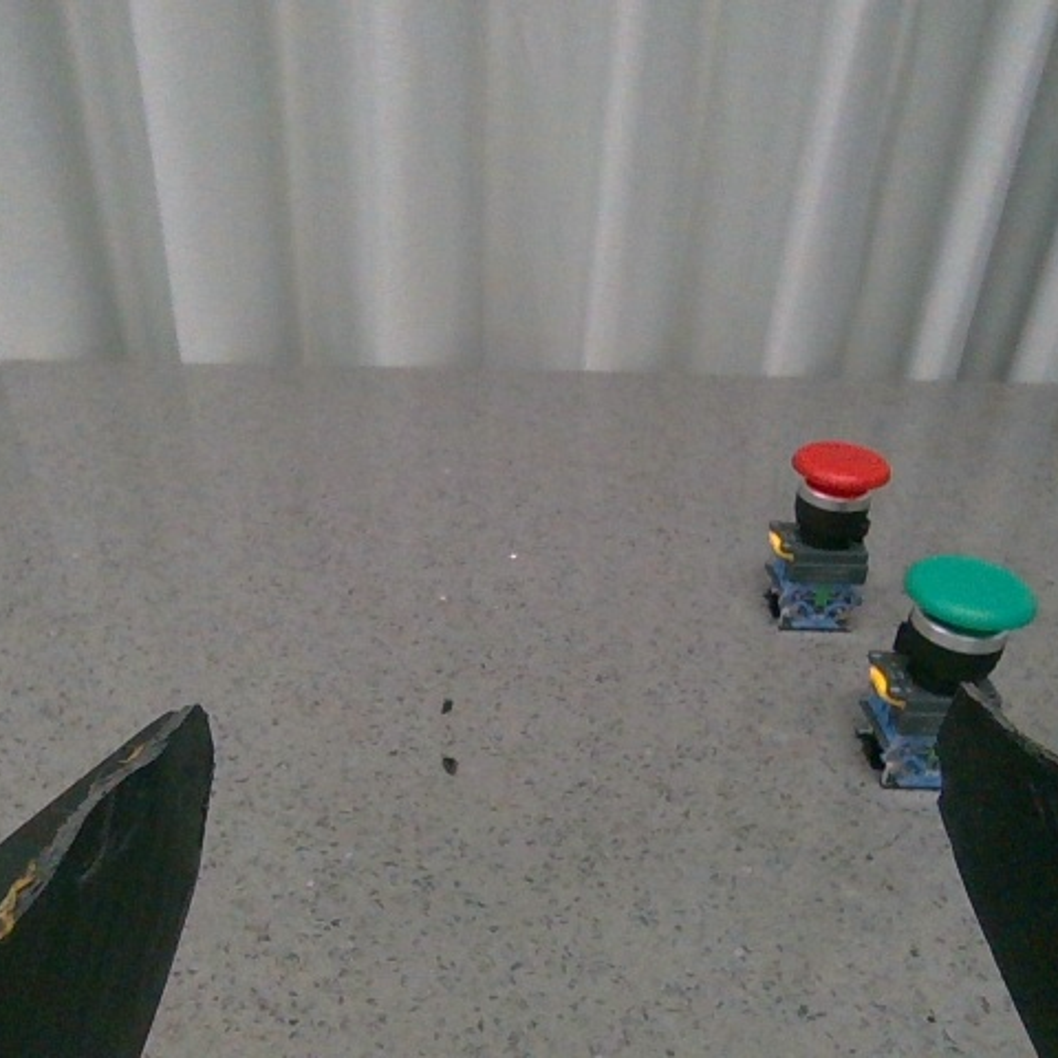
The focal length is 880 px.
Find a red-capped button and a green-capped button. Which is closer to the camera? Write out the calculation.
Red-capped button: pixel (840, 468), depth ~ 35.3 cm
Green-capped button: pixel (968, 594), depth ~ 27.3 cm
Depths: 27.3 < 35.3
Closer to the camera: green-capped button
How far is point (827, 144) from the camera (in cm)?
59.9
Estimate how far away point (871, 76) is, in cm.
58.3
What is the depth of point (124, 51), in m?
0.600
